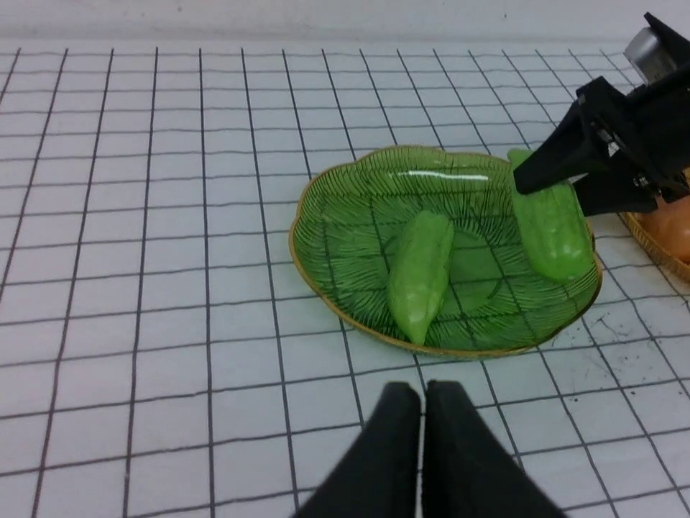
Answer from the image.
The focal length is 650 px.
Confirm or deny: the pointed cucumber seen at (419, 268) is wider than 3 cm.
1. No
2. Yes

2

